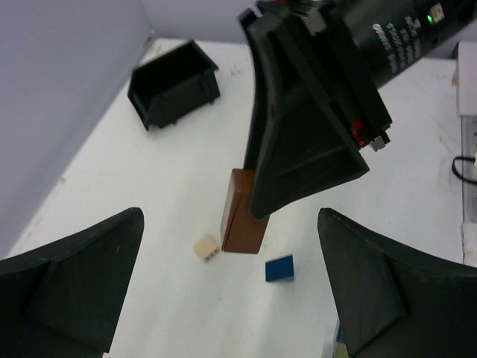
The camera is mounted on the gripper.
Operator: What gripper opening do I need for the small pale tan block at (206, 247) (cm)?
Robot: Approx. 3.3 cm.
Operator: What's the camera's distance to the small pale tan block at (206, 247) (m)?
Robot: Approx. 0.463 m.
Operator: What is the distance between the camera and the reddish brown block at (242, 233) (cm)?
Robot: Approx. 23.6 cm.
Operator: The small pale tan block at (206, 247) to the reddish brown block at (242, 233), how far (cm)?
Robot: Approx. 24.3 cm.
